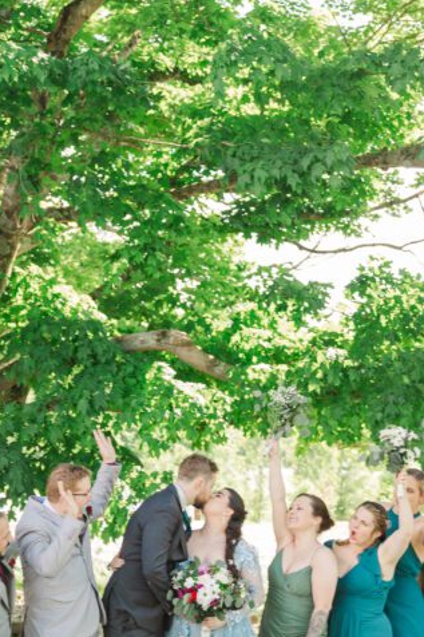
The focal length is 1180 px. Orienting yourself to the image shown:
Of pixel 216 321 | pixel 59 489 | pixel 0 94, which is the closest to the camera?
pixel 59 489

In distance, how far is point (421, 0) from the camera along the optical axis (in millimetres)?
12764

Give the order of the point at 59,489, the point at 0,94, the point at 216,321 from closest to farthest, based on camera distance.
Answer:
the point at 59,489, the point at 0,94, the point at 216,321

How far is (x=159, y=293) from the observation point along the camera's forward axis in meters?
11.8

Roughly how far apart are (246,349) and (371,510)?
3647 millimetres

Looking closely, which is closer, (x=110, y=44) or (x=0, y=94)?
(x=0, y=94)

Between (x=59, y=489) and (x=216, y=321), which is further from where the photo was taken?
(x=216, y=321)

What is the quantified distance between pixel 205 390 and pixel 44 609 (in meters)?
4.12

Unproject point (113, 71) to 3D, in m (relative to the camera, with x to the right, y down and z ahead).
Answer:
(-0.81, -2.01, 9.45)

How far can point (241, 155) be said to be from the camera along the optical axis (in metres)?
9.83

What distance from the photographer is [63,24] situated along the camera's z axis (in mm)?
10740

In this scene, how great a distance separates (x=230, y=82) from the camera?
10428mm

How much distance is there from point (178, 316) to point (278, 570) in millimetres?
4822

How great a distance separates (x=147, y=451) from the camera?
985 centimetres

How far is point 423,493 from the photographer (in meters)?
7.63

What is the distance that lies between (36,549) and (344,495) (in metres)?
33.0

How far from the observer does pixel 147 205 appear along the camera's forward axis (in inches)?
405

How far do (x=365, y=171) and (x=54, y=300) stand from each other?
10.7ft

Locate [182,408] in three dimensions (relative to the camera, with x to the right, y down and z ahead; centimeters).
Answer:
(-24, 72, 965)

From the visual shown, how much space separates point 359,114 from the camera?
10481 mm

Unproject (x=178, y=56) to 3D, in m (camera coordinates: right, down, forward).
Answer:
(-0.34, -2.65, 11.80)

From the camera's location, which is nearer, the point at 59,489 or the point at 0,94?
the point at 59,489

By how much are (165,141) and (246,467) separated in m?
37.3
